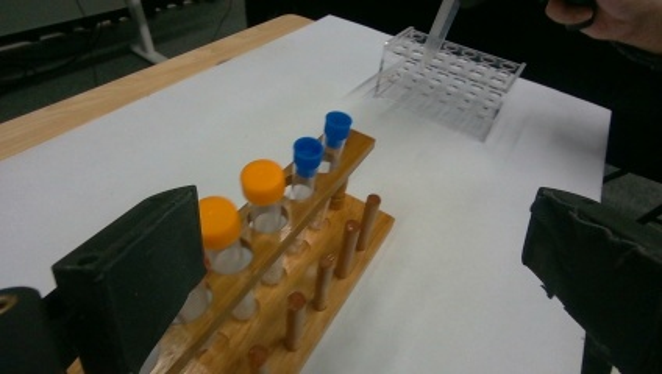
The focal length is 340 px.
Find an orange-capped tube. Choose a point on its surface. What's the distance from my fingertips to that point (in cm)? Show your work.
Where the fingertips would meet: at (359, 210), depth ≈ 11.4 cm
Orange-capped tube: at (263, 175), depth ≈ 15.9 cm
Ahead = object depth - fingertip depth = 15.9 - 11.4 = 4.5 cm
Right of the fingertips ≈ -4.1 cm
Down from the fingertips ≈ -1.3 cm
Total distance = √(ahead² + right² + down²) = √(4.5² + (-4.1)² + (-1.3)²) = 6.2 cm
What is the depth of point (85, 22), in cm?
176.5
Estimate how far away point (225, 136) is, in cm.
37.4
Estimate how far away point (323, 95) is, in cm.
45.2
